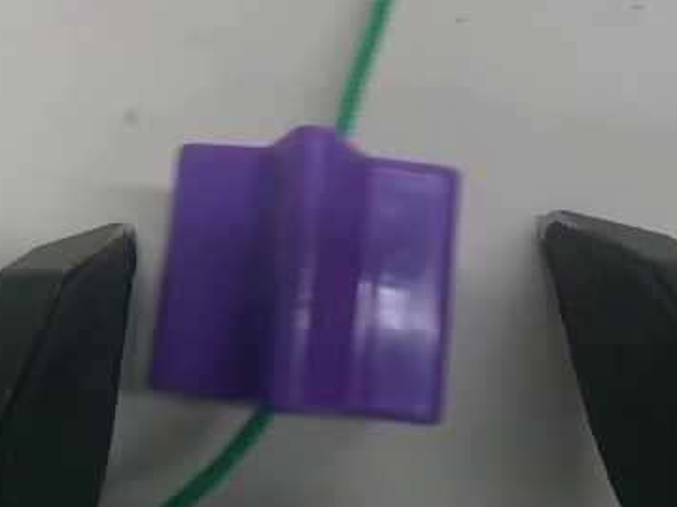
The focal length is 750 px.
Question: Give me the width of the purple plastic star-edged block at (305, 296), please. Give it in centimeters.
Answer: 3.3 cm

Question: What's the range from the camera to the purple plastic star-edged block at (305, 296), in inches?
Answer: 3.0 in

